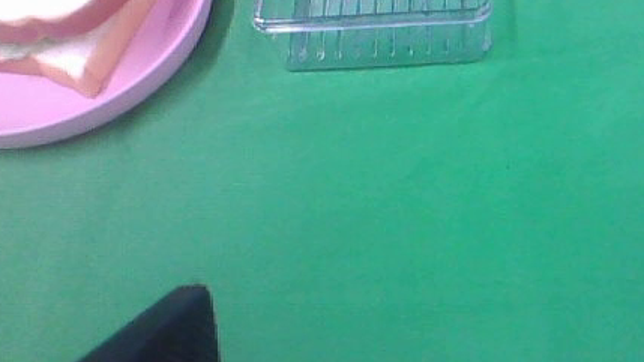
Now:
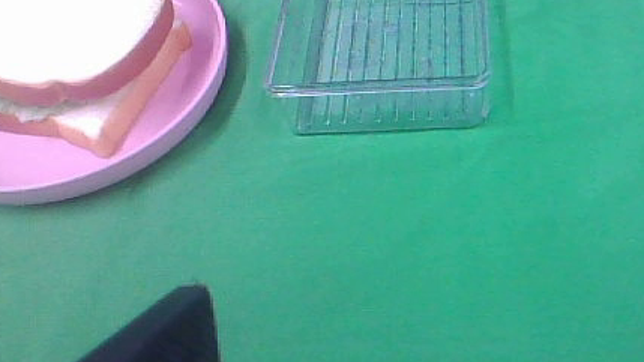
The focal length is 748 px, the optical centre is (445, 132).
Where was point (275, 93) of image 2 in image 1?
[264, 29]
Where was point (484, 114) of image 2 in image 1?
[485, 48]
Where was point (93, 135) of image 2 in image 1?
[77, 74]
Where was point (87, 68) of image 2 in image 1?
[64, 3]
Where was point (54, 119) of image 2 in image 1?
[35, 57]
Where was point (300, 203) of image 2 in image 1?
[295, 145]
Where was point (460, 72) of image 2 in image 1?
[459, 4]
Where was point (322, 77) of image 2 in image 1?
[314, 9]
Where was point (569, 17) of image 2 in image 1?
out of view
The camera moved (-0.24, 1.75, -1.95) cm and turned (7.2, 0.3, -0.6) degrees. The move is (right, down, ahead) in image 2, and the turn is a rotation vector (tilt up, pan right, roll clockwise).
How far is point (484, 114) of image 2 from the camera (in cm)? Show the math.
In image 1: (485, 48)
Lens distortion: small
With the camera's turn undone = (485, 48) rotated by (-7.2, -0.3, 0.6) degrees = (481, 143)
Disparity in y = 143 - 114 = 29 px
Pixels from centre = 143 - 132 = 11 px
Depth = (focal length · move down - pixels from centre · move ahead) / disparity = (748 · 1.75 - 11 · (-1.95)) / 29 = (1309 - (-21.45)) / 29 = 1330.45 / 29 = 45.9 cm
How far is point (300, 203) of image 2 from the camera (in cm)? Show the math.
In image 1: (295, 145)
Lens distortion: small
With the camera's turn undone = (295, 145) rotated by (-7.2, -0.3, 0.6) degrees = (289, 238)
Disparity in y = 238 - 203 = 35 px
Pixels from centre = 238 - 132 = 106 px
Depth = (focal length · move down - pixels from centre · move ahead) / disparity = (748 · 1.75 - 106 · (-1.95)) / 35 = (1309 - (-206.7)) / 35 = 1515.7 / 35 = 43.3 cm
